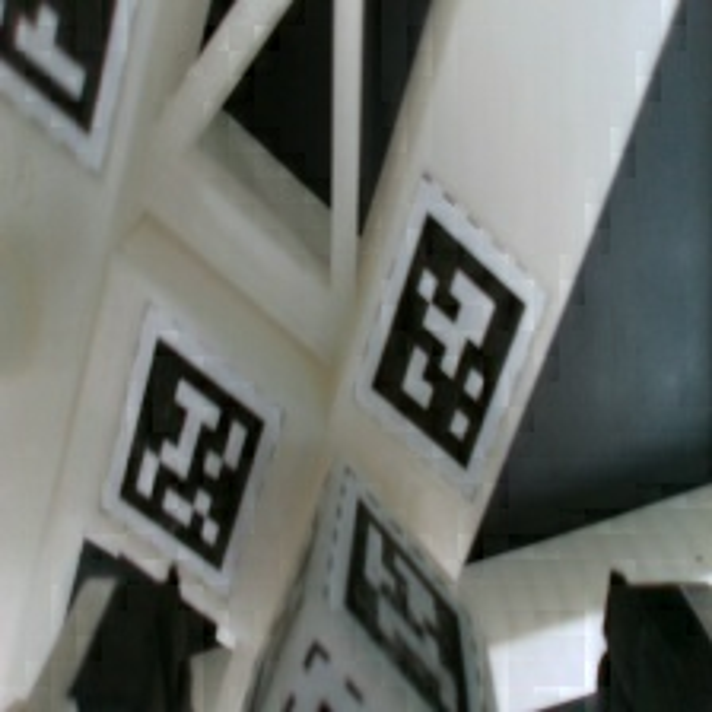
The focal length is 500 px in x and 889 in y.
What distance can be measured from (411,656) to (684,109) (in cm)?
16.9

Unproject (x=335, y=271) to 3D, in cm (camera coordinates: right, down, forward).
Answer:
(-0.5, -0.8, 9.3)

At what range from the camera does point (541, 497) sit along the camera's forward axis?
0.206 meters

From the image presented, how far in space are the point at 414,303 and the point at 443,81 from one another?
0.021 metres

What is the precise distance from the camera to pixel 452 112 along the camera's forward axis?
8.0 centimetres

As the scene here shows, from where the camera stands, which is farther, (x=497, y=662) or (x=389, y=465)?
(x=497, y=662)

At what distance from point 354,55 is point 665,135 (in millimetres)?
144

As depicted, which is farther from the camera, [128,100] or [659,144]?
[659,144]

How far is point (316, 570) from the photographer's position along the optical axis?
66 mm

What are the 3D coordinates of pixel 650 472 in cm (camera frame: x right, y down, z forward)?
(11.8, 2.8, 20.5)

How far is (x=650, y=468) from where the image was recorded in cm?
20.5

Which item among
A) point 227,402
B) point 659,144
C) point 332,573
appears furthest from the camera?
point 659,144

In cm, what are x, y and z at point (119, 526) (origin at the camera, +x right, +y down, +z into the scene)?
(-4.5, 1.8, 9.3)

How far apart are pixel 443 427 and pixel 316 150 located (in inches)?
3.83

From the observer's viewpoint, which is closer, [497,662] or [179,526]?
[179,526]

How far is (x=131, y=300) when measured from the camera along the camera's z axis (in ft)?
0.278

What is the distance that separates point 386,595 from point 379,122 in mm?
120

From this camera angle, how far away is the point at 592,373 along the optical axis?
19.6cm

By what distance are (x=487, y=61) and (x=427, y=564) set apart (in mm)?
48

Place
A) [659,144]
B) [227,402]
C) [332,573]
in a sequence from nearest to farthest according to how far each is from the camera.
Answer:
[332,573], [227,402], [659,144]

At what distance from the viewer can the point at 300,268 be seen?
9.4 cm

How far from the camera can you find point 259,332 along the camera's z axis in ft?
0.305

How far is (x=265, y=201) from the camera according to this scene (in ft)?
0.333
